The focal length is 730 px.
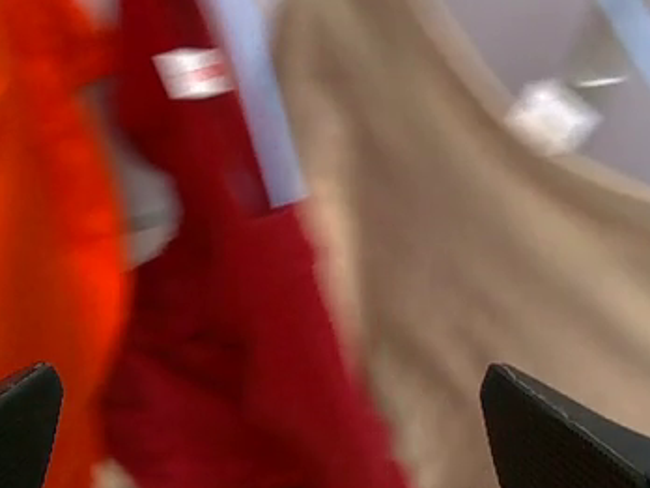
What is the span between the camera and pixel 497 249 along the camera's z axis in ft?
1.227

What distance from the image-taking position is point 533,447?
12.0cm

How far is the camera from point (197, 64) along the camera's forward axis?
339mm

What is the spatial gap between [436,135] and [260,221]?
0.392ft

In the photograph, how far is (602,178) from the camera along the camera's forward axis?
0.299 meters

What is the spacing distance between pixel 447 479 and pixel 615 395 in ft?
0.564

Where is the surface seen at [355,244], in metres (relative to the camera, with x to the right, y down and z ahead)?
(0.021, 0.000, 0.514)

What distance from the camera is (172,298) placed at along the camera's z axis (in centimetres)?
61.1

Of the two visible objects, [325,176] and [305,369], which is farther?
[325,176]

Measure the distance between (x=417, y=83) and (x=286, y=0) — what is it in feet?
0.413

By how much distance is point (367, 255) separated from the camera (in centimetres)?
50.7

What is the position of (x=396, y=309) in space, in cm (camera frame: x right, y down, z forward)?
(4.7, 4.4, 48.7)

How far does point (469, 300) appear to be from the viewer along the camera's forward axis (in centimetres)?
41.2

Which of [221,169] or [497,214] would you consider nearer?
[221,169]

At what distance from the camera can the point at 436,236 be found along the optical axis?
42.0cm

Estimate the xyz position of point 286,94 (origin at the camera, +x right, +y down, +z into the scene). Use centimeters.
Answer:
(-2.6, -9.9, 49.0)

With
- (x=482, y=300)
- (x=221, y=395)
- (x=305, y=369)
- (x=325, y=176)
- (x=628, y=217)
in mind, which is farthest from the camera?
(x=221, y=395)

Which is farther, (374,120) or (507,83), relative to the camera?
(507,83)

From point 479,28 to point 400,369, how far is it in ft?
0.843

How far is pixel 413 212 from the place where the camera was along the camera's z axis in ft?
1.417

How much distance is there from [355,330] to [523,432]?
1.357 feet

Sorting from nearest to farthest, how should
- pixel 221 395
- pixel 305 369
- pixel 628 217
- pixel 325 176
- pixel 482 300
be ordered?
pixel 628 217 → pixel 305 369 → pixel 482 300 → pixel 325 176 → pixel 221 395

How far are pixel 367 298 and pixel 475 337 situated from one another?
0.390ft
